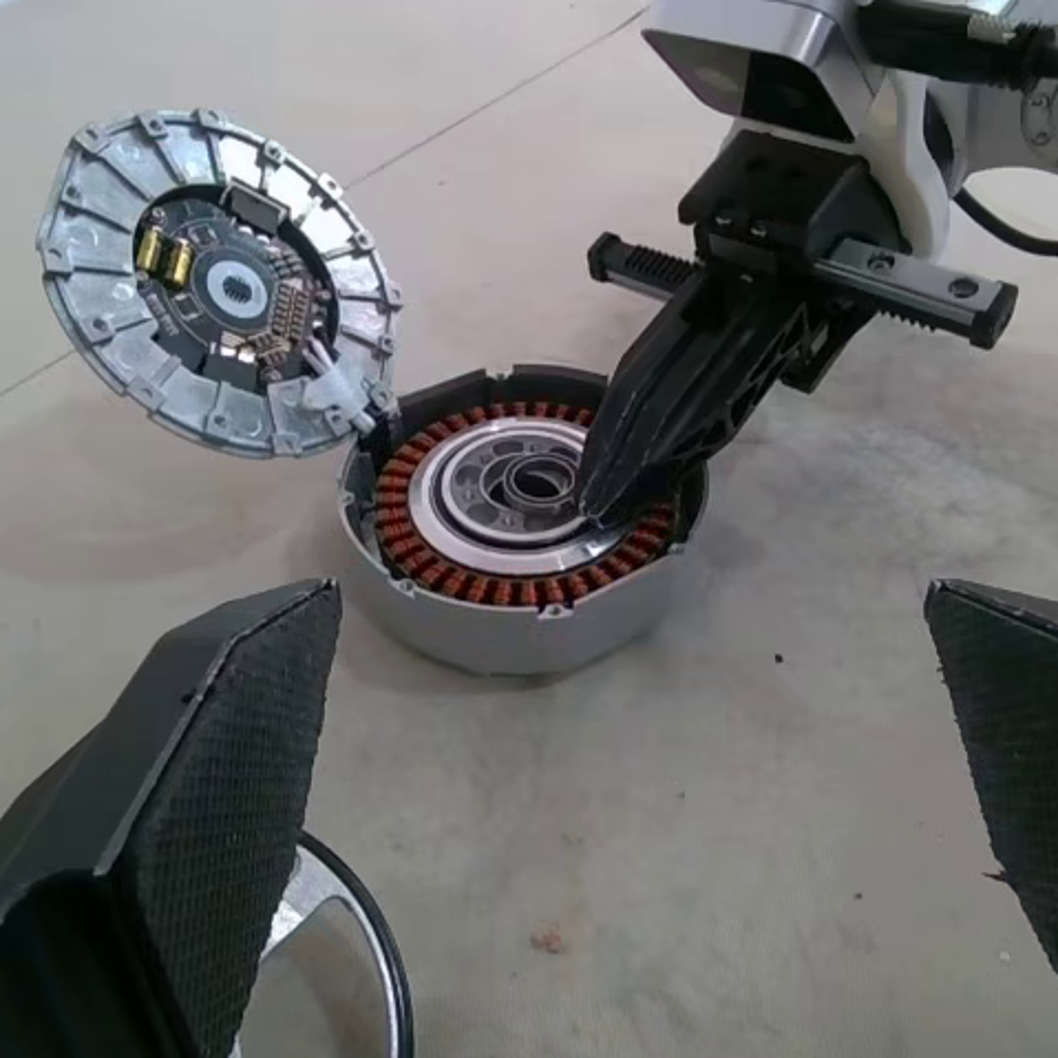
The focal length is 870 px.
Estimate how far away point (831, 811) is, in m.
0.187
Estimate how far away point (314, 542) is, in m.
0.240
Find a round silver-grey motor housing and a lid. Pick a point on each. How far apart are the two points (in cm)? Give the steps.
Round silver-grey motor housing: at (509, 458), depth: about 23.0 cm
Lid: at (219, 286), depth: about 21.4 cm
Gap in the image plane: about 8.2 cm
Depth gap = 23.0 - 21.4 = 1.6 cm
Straight-line distance = sqrt(gap in the image plane^2 + depth gap^2) = sqrt(8.2^2 + 1.6^2) = 8.4 cm
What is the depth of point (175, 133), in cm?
20.9
